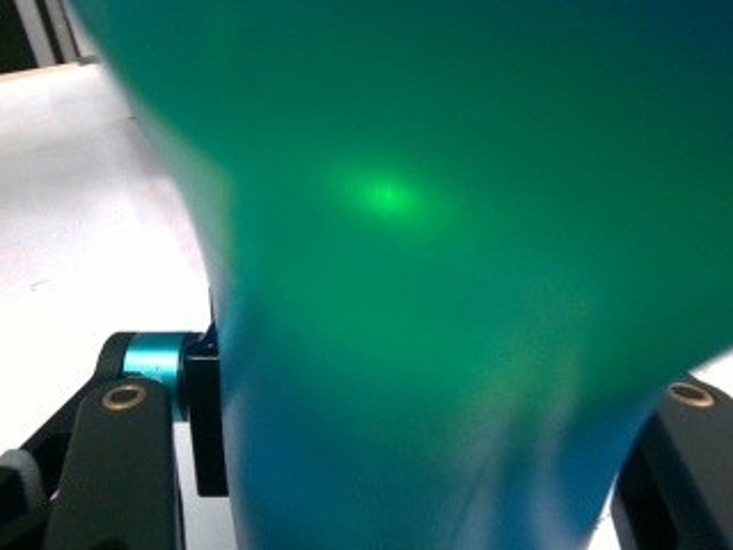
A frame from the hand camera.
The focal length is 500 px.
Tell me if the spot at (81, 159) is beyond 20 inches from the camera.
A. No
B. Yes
A
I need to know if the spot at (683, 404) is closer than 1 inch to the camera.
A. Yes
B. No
B
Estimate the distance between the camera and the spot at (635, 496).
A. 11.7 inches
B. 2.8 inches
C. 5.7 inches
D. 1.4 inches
B
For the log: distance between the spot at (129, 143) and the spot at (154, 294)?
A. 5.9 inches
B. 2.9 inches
A
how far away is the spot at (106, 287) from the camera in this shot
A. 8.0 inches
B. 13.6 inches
A
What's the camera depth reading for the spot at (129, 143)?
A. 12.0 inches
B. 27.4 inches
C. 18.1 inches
A
